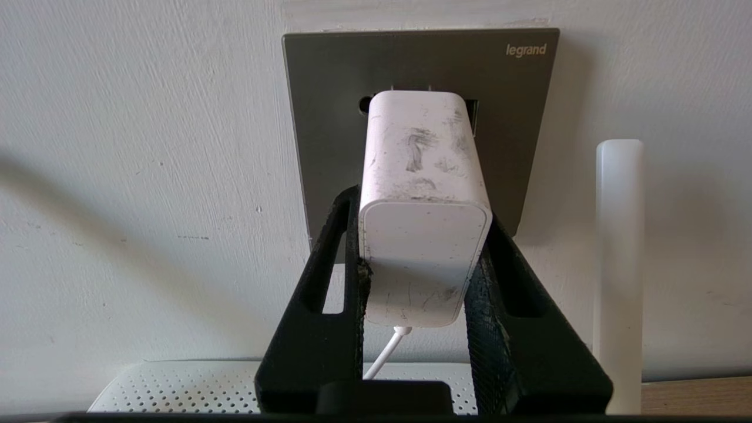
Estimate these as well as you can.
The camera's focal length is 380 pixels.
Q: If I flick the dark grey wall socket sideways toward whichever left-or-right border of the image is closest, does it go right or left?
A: Right
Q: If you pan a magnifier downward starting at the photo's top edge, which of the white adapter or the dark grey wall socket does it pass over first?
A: The dark grey wall socket
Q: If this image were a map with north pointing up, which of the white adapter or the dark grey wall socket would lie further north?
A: The dark grey wall socket
